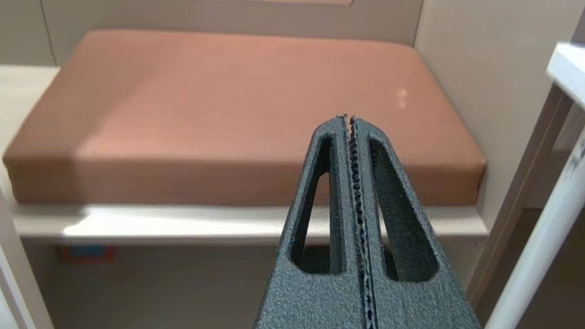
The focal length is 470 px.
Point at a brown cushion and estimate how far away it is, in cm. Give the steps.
Location: (176, 116)
Opposite edges: (28, 116), (459, 120)
Apparent size = sqrt((459 - 28)^2 + (120 - 116)^2) = 431 px
Real size: about 66.5 cm
Depth = focal length * real size / apparent size = 470 * 66.5 / 431 = 72.5 cm
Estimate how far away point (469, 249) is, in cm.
76.2
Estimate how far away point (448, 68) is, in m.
0.858
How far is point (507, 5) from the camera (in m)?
0.657
